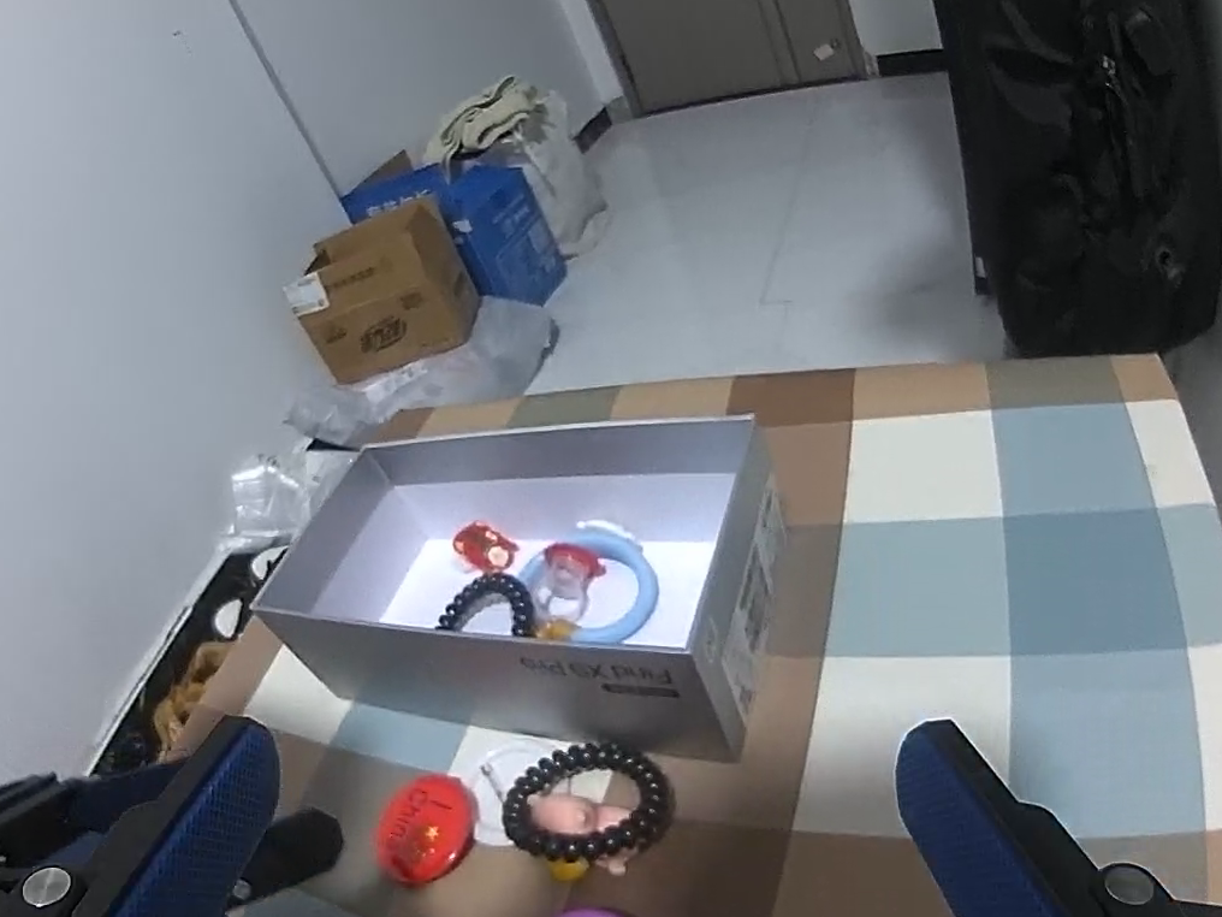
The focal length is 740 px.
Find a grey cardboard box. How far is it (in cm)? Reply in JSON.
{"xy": [525, 673], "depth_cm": 22.1}
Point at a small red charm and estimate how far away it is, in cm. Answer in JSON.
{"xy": [482, 543], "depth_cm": 32.2}
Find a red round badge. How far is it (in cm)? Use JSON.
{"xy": [428, 826], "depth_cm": 23.4}
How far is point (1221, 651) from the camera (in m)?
0.17
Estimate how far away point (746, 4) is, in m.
1.95
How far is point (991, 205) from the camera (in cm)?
43.4
